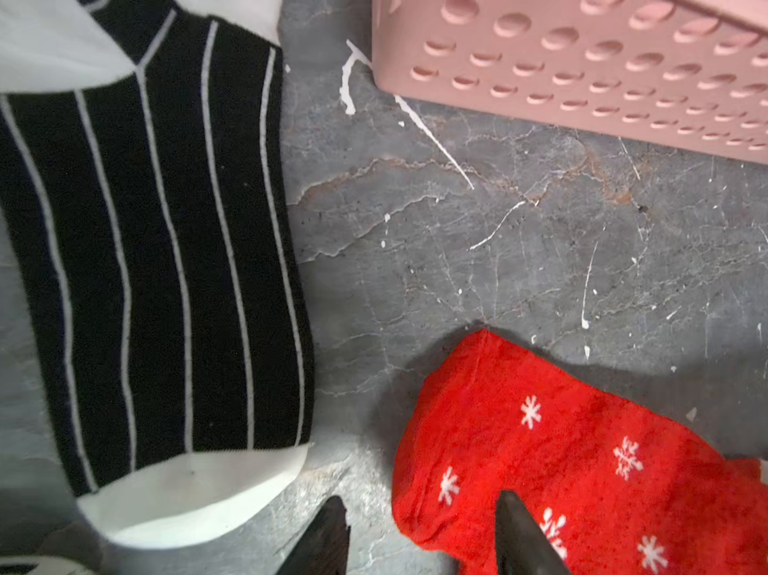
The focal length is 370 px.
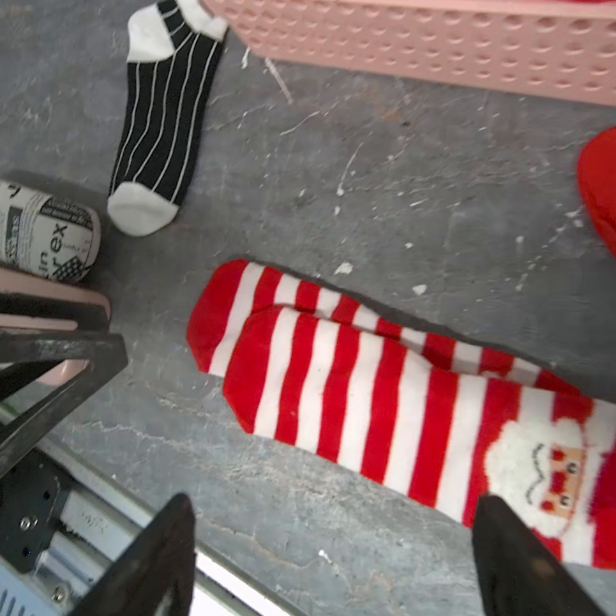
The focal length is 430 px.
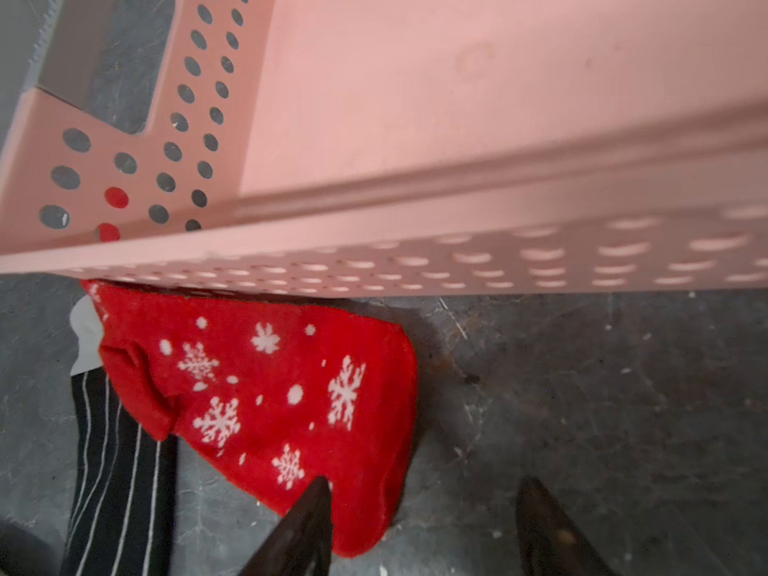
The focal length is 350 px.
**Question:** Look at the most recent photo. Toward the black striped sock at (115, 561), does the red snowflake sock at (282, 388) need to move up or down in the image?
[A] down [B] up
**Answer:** [A] down

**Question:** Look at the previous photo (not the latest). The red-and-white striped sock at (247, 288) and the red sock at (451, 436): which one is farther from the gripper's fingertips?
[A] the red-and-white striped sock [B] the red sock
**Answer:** [A] the red-and-white striped sock

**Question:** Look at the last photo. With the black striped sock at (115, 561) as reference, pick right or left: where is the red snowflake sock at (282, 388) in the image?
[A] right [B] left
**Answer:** [A] right

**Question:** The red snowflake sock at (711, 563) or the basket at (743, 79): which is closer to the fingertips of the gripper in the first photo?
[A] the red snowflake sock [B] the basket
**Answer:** [A] the red snowflake sock

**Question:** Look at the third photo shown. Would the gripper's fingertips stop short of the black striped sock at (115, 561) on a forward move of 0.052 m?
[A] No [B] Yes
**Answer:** [A] No

